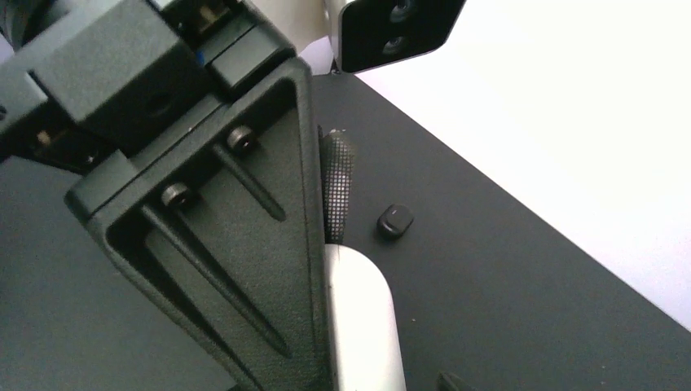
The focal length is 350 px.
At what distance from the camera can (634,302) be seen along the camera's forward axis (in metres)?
0.52

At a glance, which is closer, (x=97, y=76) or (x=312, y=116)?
(x=97, y=76)

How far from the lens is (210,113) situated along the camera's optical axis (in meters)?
0.08

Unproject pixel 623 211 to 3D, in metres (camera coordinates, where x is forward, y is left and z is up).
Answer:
(0.537, -0.435, -0.023)

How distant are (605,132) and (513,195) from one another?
17.7cm

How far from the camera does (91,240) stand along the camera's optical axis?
14.23 inches

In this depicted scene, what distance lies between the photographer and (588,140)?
545 mm

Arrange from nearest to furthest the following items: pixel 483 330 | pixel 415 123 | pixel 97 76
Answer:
pixel 97 76, pixel 483 330, pixel 415 123

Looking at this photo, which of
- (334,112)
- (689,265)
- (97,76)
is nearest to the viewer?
(97,76)

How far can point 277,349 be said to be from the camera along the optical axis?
0.277 ft

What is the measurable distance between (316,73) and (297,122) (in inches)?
32.74

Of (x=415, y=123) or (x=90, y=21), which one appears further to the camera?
(x=415, y=123)

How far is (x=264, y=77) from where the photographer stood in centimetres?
8.2

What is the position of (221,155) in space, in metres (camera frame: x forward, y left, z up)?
(0.082, 0.028, 0.009)

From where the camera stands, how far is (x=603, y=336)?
45.5cm

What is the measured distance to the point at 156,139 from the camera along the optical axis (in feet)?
0.26

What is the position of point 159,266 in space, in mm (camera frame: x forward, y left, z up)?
(84, 43, -17)

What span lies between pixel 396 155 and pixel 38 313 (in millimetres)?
523

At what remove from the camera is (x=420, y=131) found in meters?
0.73

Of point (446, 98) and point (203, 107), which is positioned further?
point (446, 98)

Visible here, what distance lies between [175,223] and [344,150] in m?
0.07

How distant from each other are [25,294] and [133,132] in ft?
1.14

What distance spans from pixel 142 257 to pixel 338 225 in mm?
59
